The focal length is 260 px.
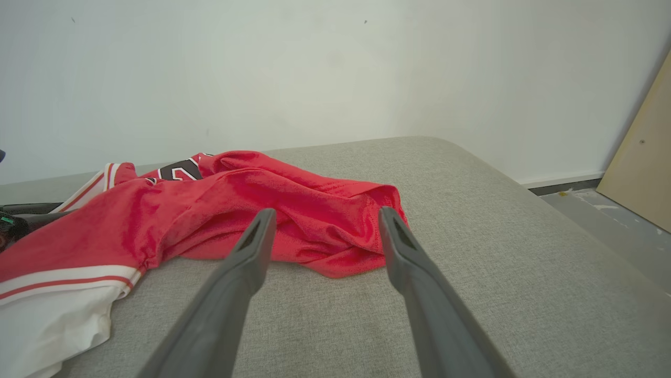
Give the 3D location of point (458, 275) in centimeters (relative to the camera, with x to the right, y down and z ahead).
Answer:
(10.5, 5.9, 22.0)

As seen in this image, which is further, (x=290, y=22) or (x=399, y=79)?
(x=399, y=79)

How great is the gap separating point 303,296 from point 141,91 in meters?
0.601

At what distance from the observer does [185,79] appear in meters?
0.536

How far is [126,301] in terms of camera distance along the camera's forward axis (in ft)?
0.668

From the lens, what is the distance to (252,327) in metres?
0.188

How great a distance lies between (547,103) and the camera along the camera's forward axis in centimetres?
72.5

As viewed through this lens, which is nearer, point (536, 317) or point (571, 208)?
point (536, 317)

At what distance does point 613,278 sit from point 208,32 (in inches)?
28.19

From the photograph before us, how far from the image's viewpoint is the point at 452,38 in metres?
0.590

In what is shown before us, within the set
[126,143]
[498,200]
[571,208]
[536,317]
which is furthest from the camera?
[571,208]

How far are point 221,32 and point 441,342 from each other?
64.5 cm

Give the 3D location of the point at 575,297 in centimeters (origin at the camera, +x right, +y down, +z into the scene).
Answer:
(19.6, 7.5, 20.2)

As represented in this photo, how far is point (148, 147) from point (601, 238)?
1271mm

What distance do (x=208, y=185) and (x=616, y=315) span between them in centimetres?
35.3

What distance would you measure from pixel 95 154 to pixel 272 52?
1.563ft

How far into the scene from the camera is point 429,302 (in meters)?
0.070

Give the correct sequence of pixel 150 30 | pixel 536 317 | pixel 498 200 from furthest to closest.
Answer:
pixel 150 30
pixel 498 200
pixel 536 317

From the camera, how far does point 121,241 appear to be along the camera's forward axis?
8.37 inches

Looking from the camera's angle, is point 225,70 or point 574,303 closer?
point 574,303

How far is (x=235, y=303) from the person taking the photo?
0.071 m

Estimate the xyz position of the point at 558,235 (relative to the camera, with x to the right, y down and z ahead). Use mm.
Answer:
(233, 30, 264)

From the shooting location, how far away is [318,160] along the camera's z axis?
410 mm
